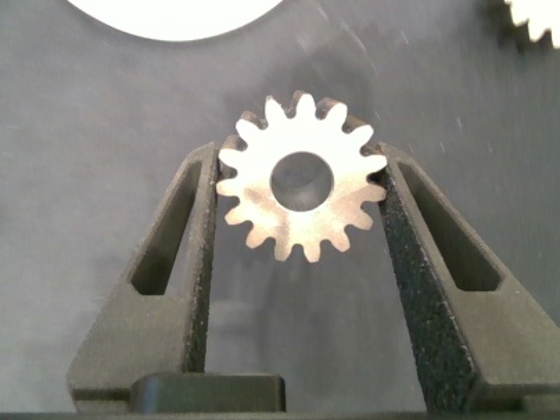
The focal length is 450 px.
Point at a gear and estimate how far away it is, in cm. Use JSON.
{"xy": [301, 133], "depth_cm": 10.6}
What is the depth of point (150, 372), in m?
0.06
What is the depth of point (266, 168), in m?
0.11
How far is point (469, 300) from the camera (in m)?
0.07
